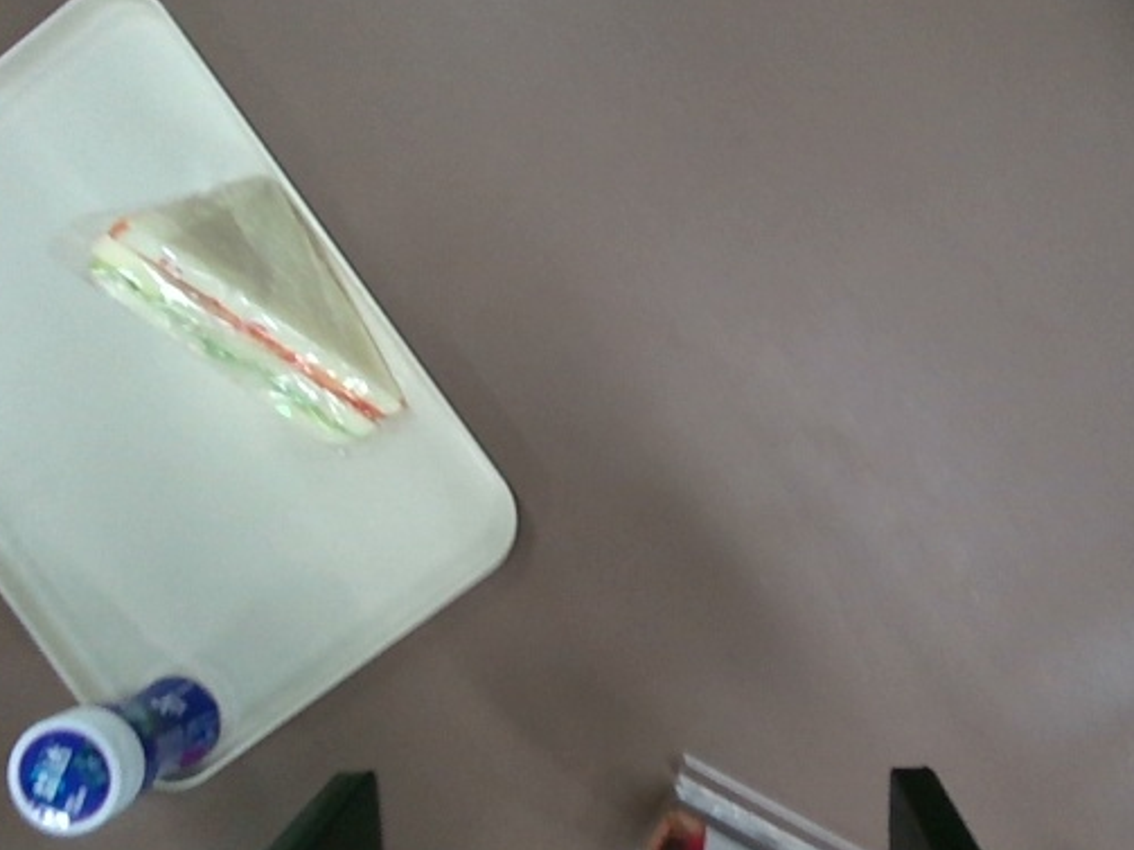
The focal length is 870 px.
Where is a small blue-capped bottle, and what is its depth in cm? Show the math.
Pixel: (89, 758)
Edge pixels: (93, 705), (137, 794)
Size in the image = sqrt((137 - 93)^2 + (794 - 705)^2) = 99 px
True size ≈ 4.7 cm
Distance = focal length * true size / size in the image = 870 * 4.7 / 99 = 41.3 cm
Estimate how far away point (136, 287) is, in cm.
33.6
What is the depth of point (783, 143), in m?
0.46
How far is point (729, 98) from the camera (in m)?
0.46
